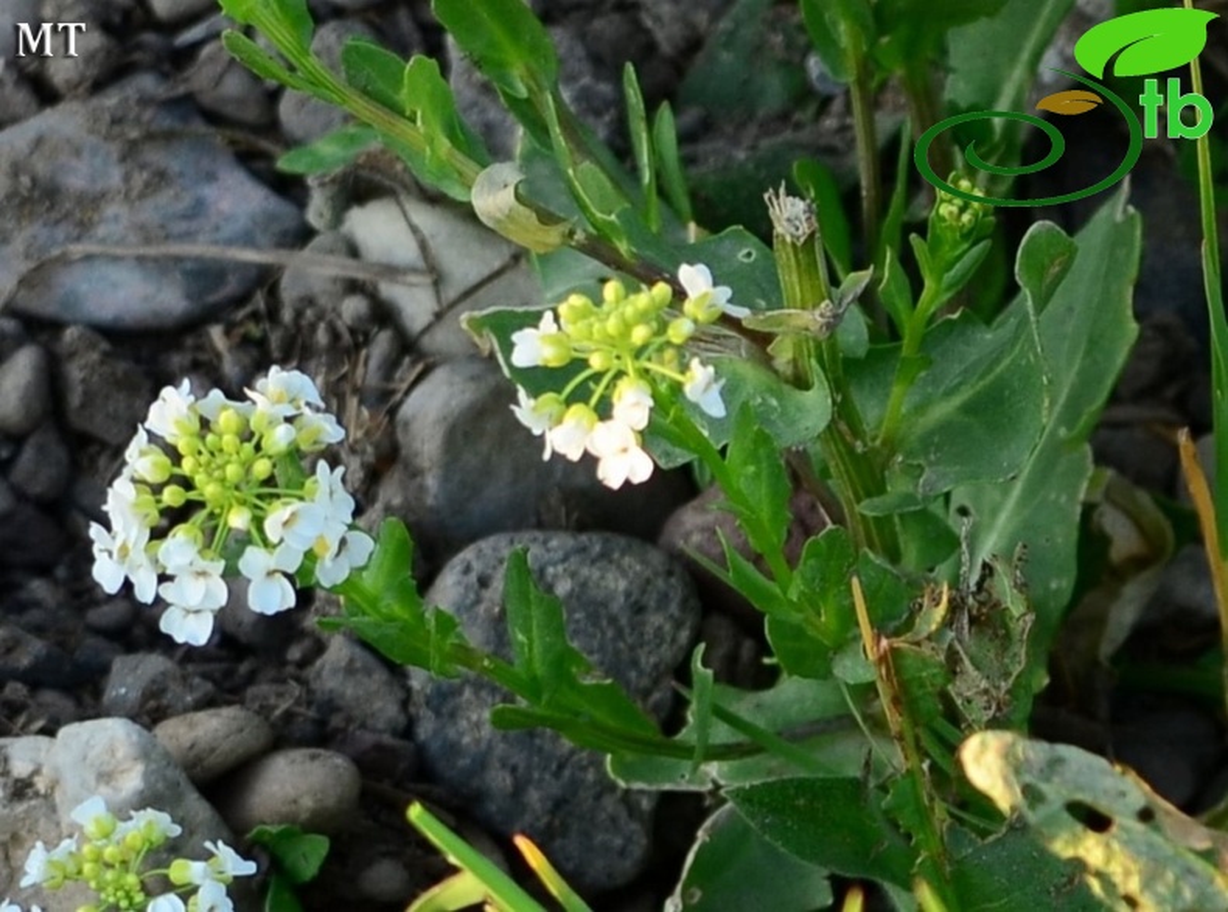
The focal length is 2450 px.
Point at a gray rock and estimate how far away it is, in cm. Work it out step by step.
Position in the image: (541, 763)
Edge pixels: (541, 847), (579, 536)
Apparent size = sqrt((579 - 541)^2 + (847 - 536)^2) = 313 px
Actual size: about 4.6 cm
Depth = focal length * actual size / apparent size = 2450 * 4.6 / 313 = 36.0 cm
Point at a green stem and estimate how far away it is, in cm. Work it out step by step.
Position in the image: (908, 364)
Edge pixels: (883, 449), (933, 281)
Apparent size = sqrt((933 - 883)^2 + (449 - 281)^2) = 175 px
Actual size: about 2.3 cm
Depth = focal length * actual size / apparent size = 2450 * 2.3 / 175 = 32.2 cm
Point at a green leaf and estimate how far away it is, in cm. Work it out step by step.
Position in the image: (1073, 414)
Edge pixels: (1039, 653), (1119, 193)
Apparent size = sqrt((1119 - 1039)^2 + (653 - 193)^2) = 467 px
Actual size: about 6.8 cm
Depth = focal length * actual size / apparent size = 2450 * 6.8 / 467 = 35.7 cm
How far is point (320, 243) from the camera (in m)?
0.400
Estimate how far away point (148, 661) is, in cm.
36.1
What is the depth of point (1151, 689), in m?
0.382
